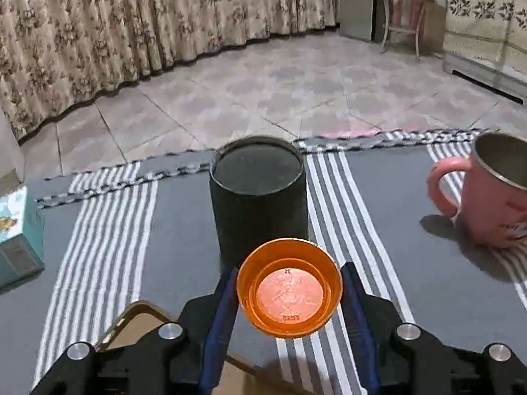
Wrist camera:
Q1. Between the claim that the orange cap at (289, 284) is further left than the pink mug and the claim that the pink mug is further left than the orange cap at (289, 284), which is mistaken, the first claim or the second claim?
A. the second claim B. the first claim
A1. A

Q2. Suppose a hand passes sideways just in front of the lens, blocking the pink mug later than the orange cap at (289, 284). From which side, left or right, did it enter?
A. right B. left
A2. B

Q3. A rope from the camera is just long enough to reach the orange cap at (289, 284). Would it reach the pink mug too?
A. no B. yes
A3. A

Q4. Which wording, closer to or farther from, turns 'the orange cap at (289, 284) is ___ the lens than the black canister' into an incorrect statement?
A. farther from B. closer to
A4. A

